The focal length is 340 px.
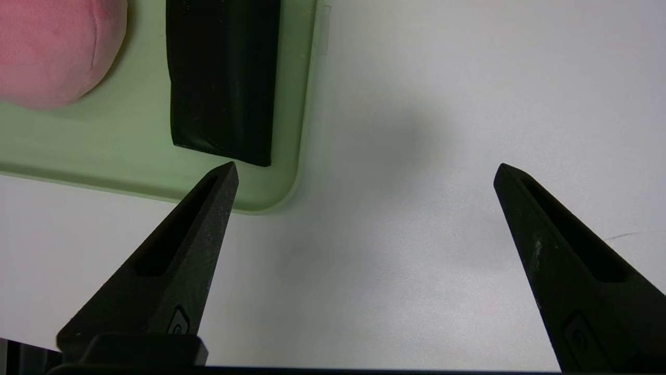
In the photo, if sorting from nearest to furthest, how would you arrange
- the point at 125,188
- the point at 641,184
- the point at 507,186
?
the point at 507,186, the point at 641,184, the point at 125,188

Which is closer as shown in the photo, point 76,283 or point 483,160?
point 483,160

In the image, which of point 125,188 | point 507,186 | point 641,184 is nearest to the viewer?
point 507,186

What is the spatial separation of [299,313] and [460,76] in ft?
0.623

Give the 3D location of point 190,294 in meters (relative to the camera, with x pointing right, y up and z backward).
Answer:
(-0.035, -0.025, -0.081)

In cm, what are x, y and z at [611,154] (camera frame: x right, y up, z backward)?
(16.4, 2.1, -19.9)

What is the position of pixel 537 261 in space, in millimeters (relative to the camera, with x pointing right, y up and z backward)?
(55, -19, -91)

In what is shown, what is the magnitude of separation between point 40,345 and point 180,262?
0.309 meters

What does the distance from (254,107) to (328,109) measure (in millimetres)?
49

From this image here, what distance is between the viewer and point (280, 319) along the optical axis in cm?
24.1

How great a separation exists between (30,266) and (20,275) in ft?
0.045

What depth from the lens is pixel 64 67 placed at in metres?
0.192

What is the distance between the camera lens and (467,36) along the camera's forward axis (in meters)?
0.204

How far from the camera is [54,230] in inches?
10.33

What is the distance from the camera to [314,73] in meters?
0.218

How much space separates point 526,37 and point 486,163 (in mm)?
78

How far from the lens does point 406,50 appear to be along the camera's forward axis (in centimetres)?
21.0

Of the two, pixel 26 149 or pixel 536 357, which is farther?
pixel 26 149

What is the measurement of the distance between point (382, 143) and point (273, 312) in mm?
141

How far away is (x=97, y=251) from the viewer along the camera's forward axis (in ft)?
0.847

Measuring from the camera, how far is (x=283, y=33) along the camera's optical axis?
21.9 centimetres

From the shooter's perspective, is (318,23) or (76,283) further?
(76,283)

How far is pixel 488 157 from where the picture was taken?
209 mm
